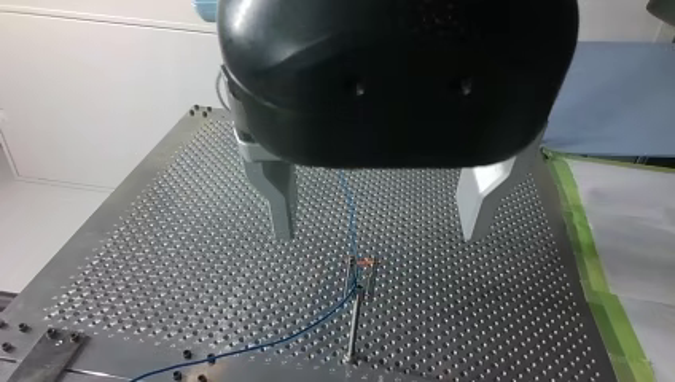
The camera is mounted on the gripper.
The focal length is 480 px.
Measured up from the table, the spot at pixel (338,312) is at 0.000 metres.
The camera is 0.509 metres above the table.
